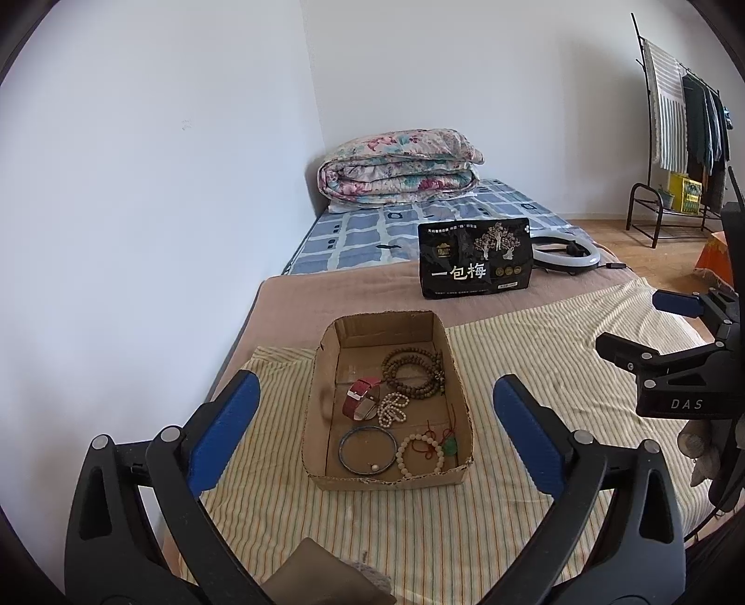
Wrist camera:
Prompt: I'm curious how wide the black snack bag is. In inches, please. Roughly is fine. Digits only.
Response: 6

Prompt: Which has the larger distance to the camera, the green charm or the shallow cardboard box?
Response: shallow cardboard box

Prompt: Give me the depth of the striped cloth. In inches, please. Roughly is fine. Digits only.
Response: 9

Prompt: Tell me: the folded floral quilt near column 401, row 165 or the black snack bag, which is nearer the camera?
Response: black snack bag

